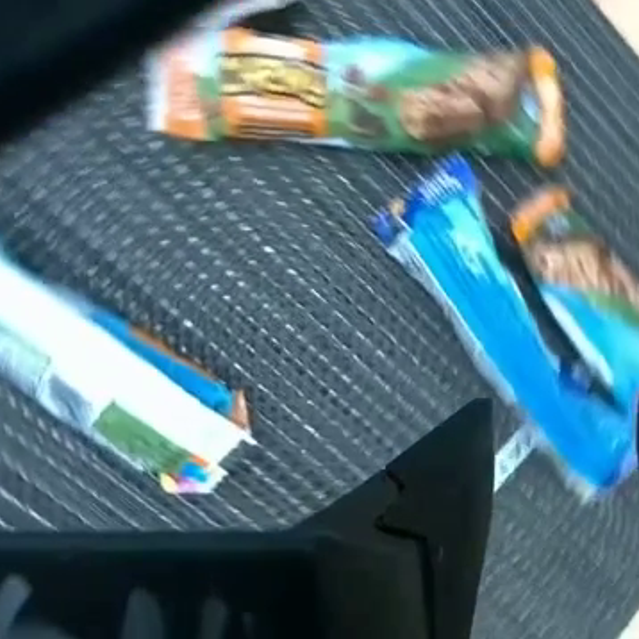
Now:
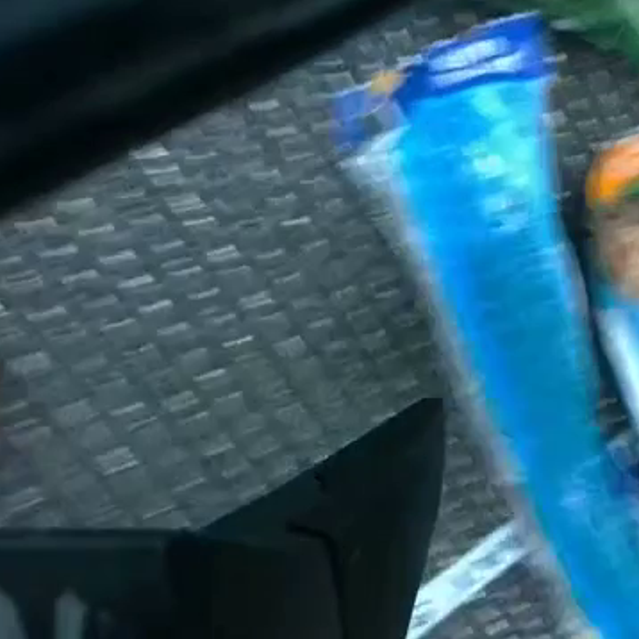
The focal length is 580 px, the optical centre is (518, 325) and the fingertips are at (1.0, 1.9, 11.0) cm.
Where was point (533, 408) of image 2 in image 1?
[513, 355]
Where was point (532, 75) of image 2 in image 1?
[470, 189]
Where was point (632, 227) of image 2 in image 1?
[543, 248]
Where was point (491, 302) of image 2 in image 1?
[477, 306]
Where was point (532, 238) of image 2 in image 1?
[490, 269]
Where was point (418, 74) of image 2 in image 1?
[412, 201]
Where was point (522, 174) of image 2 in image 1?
[476, 239]
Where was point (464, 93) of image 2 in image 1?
[438, 206]
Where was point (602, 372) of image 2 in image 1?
[550, 326]
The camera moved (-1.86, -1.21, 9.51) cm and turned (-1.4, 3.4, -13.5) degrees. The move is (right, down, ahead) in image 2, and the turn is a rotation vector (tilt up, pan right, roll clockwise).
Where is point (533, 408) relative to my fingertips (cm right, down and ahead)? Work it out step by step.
In image 1: (513, 355)
Lens distortion: small
Corrected for the turn = (513, 355) rotated by (1.4, -3.4, 13.5) degrees = (474, 335)
Parallax in y = 335 − 408 = -73 px
Pixels from centre = 335 − 325 = 10 px
Depth = (focal length × move down − pixels from centre × move ahead) ÷ parallax = (580 × (-1.21) − 10 × 9.51) ÷ (-73) = (-701.8 − 95.1) ÷ (-73) = -796.9 ÷ (-73) = 10.9 cm
Right of the camera = (x − centre x) × depth ÷ focal length = (533 − 518) × 10.9 ÷ 580 = 0.3 cm
Down from the camera = (y − centre y) × depth ÷ focal length = (408 − 325) × 10.9 ÷ 580 = 1.6 cm
Offset = (right, down, depth) − fingertips = (0.3, 1.6, 10.9) − (1.0, 1.9, 11.0) = (-0.7, -0.3, -0.1) cm
Is that point where the fingertips would close? yes
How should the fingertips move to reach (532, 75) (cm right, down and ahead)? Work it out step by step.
In image 1: (470, 189)
Lens distortion: small
Corrected for the turn = (470, 189) rotated by (1.4, -3.4, 13.5) degrees = (470, 162)
Parallax in y = 162 − 75 = 87 px
Pixels from centre = 162 − 325 = -163 px
Depth = (focal length × move down − pixels from centre × move ahead) ÷ parallax = (580 × (-1.21) − (-163) × 9.51) ÷ 87 = (-701.8 − (-1550.13)) ÷ 87 = 848.33 ÷ 87 = 9.8 cm
Right of the camera = (x − centre x) × depth ÷ focal length = (532 − 518) × 9.8 ÷ 580 = 0.2 cm
Down from the camera = (y − centre y) × depth ÷ focal length = (75 − 325) × 9.8 ÷ 580 = -4.2 cm
Offset = (right, down, depth) − fingertips = (0.2, -4.2, 9.8) − (1.0, 1.9, 11.0) = (-0.8, -6.1, -1.2) cm
Is that point where the fingertips would close? no
